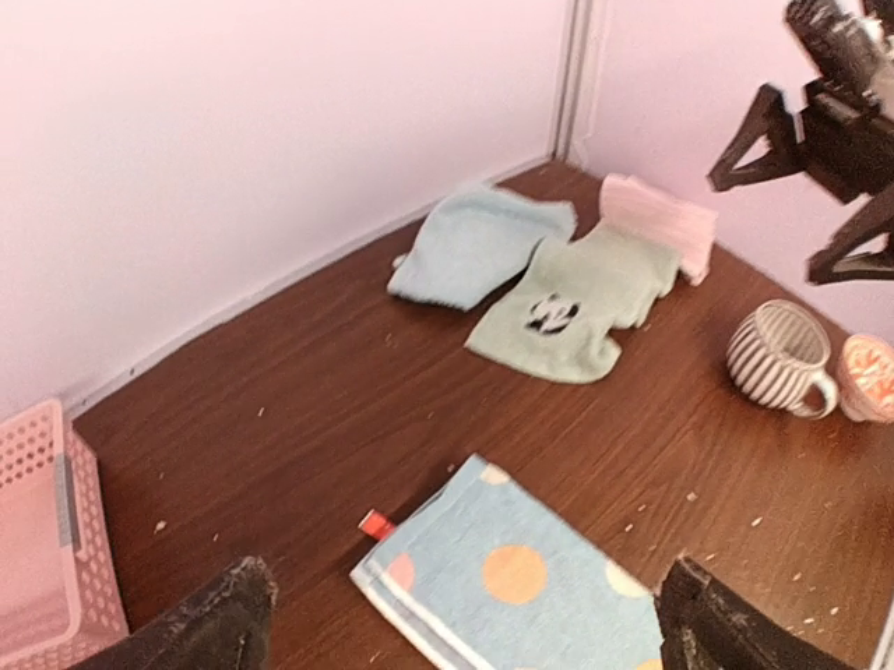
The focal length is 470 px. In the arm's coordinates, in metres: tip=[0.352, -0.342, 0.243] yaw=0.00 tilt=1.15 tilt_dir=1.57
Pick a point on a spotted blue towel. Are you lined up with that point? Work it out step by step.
Spotted blue towel: pixel (489, 582)
Where the gripper would land if lowered vertically: (460, 661)
Offset right in the picture ≈ 0.019 m
Offset up in the picture ≈ 0.055 m
Picture right, in the arm's axes = (cos(yaw), sin(yaw)) = (cos(0.00), sin(0.00)) = (1.000, 0.000)
Picture up, in the arm's axes = (-sin(yaw), cos(yaw)) = (0.000, 1.000)
Move = offset right × picture right + offset up × picture up = 0.019 × (1.000, 0.000) + 0.055 × (0.000, 1.000) = (0.019, 0.055) m
Target = tip + move = (0.352, -0.342) + (0.019, 0.055) = (0.371, -0.287) m
Length of the move = √(0.019² + 0.055²) = 0.058 m
Lined up (within 0.02 m)? 0.058 ≥ 0.02, so no
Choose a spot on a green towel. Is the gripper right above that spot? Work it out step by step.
Green towel: pixel (581, 289)
Where the gripper would land if lowered vertically: (460, 661)
Offset right in the picture ≈ 0.124 m
Offset up in the picture ≈ 0.345 m
Picture right, in the arm's axes = (cos(yaw), sin(yaw)) = (cos(0.00), sin(0.00)) = (1.000, 0.000)
Picture up, in the arm's axes = (-sin(yaw), cos(yaw)) = (0.000, 1.000)
Move = offset right × picture right + offset up × picture up = 0.124 × (1.000, 0.000) + 0.345 × (0.000, 1.000) = (0.124, 0.345) m
Target = tip + move = (0.352, -0.342) + (0.124, 0.345) = (0.476, 0.003) m
Length of the move = √(0.124² + 0.345²) = 0.367 m
Lined up (within 0.02 m)? 0.367 ≥ 0.02, so no
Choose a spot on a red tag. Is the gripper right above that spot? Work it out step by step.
Red tag: pixel (377, 526)
Where the gripper would land if lowered vertically: (460, 661)
Offset right in the picture ≈ -0.064 m
Offset up in the picture ≈ 0.100 m
Picture right, in the arm's axes = (cos(yaw), sin(yaw)) = (cos(0.00), sin(0.00)) = (1.000, 0.000)
Picture up, in the arm's axes = (-sin(yaw), cos(yaw)) = (0.000, 1.000)
Move = offset right × picture right + offset up × picture up = -0.064 × (1.000, 0.000) + 0.100 × (0.000, 1.000) = (-0.064, 0.100) m
Target = tip + move = (0.352, -0.342) + (-0.064, 0.100) = (0.288, -0.242) m
Length of the move = √((-0.064)² + 0.100²) = 0.119 m
Lined up (within 0.02 m)? 0.119 ≥ 0.02, so no
